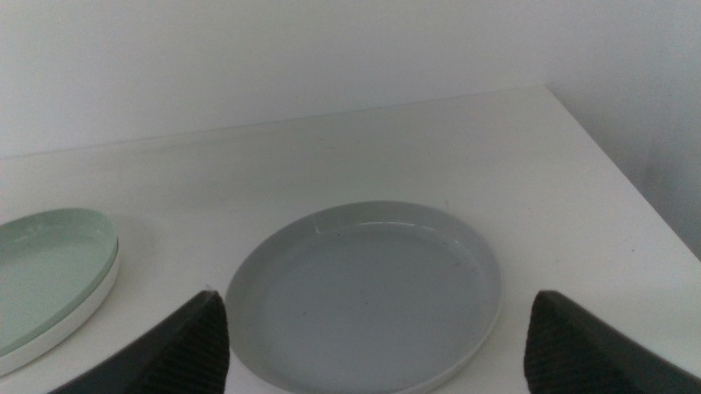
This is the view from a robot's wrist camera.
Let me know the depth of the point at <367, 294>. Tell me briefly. Maybe 34.2 centimetres.
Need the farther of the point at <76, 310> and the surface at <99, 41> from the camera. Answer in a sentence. The farther one is the surface at <99, 41>.
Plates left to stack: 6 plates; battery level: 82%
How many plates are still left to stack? 6 plates
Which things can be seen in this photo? A grey plate, a green dish with a pale outside, a pale tabletop, and two dark gripper fingers.
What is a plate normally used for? Serving or holding food
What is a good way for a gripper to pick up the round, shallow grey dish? Pinch its rim and keep it level
